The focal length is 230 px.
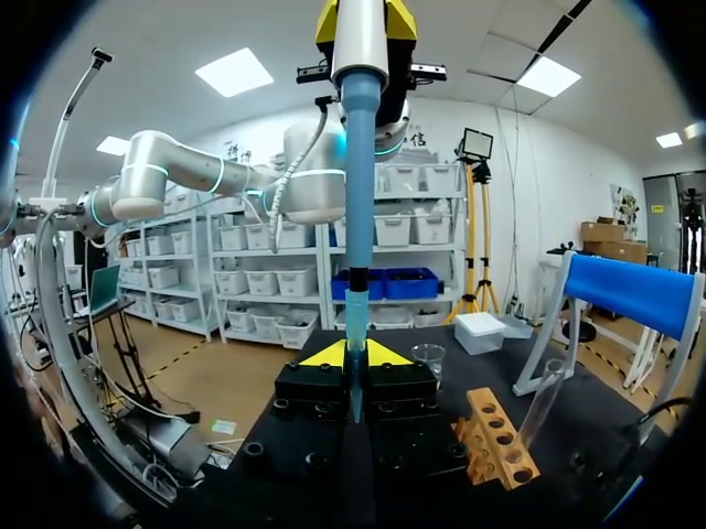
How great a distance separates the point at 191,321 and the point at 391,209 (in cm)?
264.7

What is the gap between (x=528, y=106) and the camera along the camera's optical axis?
5.972 ft

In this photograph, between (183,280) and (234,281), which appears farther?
(183,280)

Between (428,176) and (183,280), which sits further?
(183,280)

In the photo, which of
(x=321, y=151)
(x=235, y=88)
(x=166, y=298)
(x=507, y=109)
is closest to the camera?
(x=321, y=151)

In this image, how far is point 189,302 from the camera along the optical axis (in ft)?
7.47

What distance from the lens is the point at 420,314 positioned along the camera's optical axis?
7.087 feet

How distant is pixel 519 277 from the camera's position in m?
2.22

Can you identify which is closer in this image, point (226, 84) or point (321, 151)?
point (321, 151)

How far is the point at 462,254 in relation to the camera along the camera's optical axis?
2185mm

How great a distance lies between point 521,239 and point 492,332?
2322 millimetres

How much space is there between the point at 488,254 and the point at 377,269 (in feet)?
3.59

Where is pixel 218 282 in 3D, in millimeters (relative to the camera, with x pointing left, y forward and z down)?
(1349, 1973, 250)

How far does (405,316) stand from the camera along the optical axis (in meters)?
2.04

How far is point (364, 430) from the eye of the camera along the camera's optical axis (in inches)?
11.68

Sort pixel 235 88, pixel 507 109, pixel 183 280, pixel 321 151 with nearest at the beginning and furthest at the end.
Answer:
pixel 321 151, pixel 235 88, pixel 507 109, pixel 183 280

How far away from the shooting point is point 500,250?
220.3 cm

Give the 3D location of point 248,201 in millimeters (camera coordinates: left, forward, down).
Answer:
(319, 616, -164)

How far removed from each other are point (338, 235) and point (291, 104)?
5.886 feet

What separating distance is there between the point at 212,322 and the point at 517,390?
2751 mm

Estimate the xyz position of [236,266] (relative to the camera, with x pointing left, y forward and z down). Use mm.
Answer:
(1416, 2469, 106)

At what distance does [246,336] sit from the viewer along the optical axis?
2.02 m

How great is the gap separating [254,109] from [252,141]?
0.42 m
